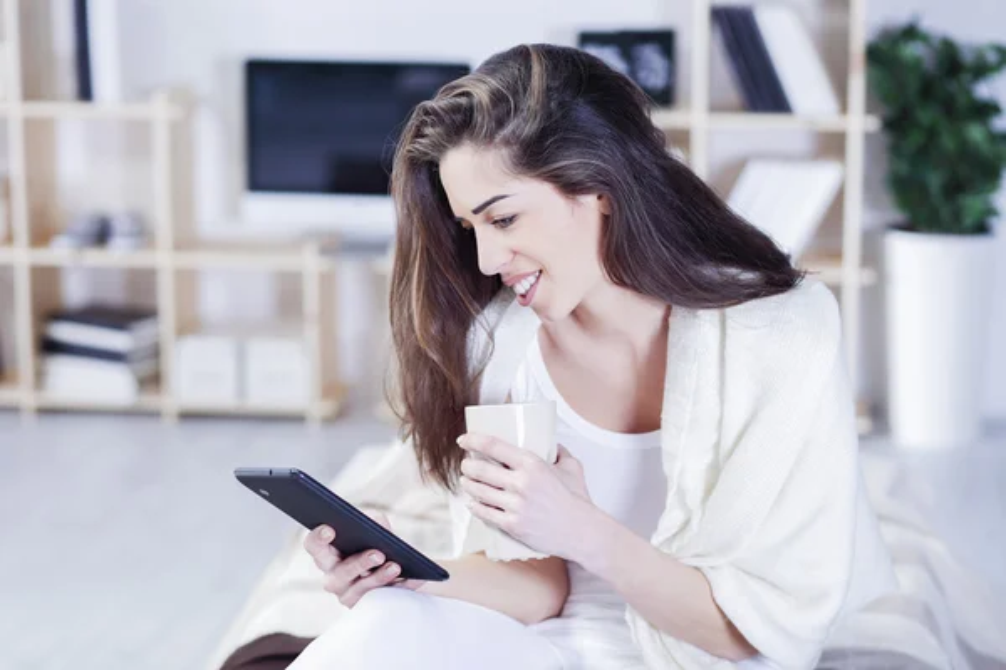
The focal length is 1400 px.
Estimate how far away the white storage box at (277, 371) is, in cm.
416.8
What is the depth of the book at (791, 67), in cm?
392.2
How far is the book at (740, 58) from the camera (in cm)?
394.5
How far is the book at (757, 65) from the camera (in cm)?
392.4
